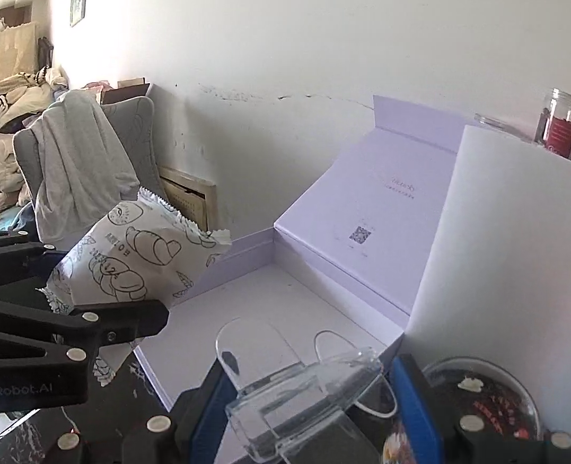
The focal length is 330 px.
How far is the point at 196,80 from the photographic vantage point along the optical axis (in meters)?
0.840

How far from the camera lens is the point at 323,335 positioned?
0.338 meters

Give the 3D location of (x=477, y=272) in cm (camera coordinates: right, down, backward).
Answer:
(15.3, 2.9, -22.7)

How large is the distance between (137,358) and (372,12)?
2.079ft

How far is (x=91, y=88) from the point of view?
971 millimetres

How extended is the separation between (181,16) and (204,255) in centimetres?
95.7

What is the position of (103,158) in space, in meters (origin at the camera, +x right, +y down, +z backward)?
(-0.497, -0.212, -0.781)

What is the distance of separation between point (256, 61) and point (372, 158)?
1.421ft

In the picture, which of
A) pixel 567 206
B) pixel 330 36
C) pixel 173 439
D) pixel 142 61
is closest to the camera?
pixel 173 439

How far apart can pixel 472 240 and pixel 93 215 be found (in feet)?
2.792

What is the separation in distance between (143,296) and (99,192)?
0.777 metres

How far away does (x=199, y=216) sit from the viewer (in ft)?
3.328

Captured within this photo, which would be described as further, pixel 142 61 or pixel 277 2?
pixel 142 61

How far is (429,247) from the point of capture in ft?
1.057

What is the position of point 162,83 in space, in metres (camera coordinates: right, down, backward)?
(-0.411, -0.500, -0.953)

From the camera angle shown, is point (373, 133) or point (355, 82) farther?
point (355, 82)

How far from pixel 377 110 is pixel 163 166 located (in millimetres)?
877

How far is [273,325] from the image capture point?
0.350 metres

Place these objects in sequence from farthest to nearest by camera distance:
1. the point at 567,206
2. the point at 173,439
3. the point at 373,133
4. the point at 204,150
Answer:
the point at 204,150
the point at 373,133
the point at 567,206
the point at 173,439

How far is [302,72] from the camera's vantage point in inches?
24.47

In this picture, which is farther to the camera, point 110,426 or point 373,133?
point 373,133

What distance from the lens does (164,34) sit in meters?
0.869

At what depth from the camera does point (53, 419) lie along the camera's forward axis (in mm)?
221
